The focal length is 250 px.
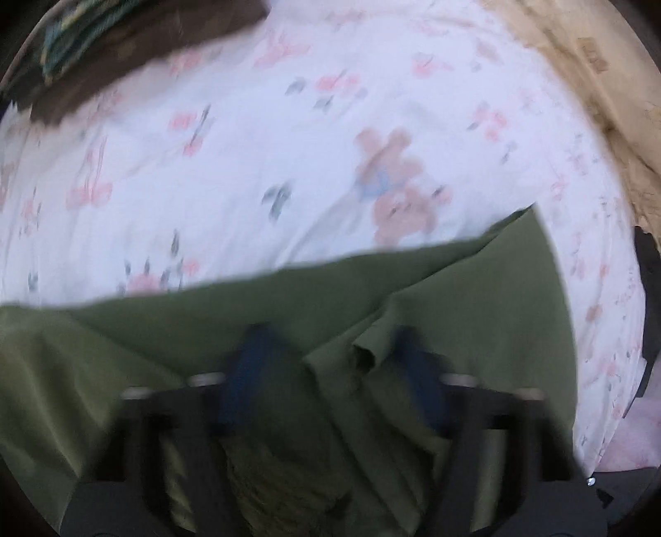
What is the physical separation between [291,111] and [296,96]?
0.014 m

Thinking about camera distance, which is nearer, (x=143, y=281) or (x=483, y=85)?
(x=143, y=281)

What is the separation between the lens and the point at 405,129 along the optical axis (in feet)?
0.449

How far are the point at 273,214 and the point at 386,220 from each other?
0.187 ft

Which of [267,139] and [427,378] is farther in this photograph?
[267,139]

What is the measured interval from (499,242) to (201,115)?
0.191 metres

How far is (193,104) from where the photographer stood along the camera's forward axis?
121 mm

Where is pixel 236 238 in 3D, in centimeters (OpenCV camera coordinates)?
(-4.6, -1.3, 11.5)

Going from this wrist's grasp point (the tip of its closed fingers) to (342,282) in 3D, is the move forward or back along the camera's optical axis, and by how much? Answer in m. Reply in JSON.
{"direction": "back", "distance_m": 0.022}

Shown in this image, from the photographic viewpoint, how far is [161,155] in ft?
0.373

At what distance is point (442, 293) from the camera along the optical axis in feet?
0.356

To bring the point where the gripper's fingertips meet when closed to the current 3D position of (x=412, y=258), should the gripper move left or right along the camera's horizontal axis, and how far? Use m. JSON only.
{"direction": "right", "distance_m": 0.038}

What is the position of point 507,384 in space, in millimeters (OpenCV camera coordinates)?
(100, 67, 108)

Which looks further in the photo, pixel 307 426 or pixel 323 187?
pixel 323 187

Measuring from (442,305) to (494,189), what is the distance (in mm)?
95

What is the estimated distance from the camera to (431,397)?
0.220ft

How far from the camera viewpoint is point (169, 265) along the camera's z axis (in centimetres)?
10.8

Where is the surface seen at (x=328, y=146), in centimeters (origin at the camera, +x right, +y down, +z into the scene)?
(-0.2, -6.6, 12.9)

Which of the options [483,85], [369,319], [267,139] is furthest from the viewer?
[483,85]

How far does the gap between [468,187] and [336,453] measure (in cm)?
16.3

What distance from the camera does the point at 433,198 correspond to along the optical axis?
0.438 ft

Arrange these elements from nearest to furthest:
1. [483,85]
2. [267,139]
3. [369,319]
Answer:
[369,319] < [267,139] < [483,85]

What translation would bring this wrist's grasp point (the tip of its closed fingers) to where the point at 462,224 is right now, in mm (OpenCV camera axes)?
(76, -59, 3)

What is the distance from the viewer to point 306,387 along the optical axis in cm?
9.7

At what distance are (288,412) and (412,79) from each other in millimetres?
218

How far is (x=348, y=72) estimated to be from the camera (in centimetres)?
13.8

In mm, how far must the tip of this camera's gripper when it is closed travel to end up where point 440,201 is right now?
95
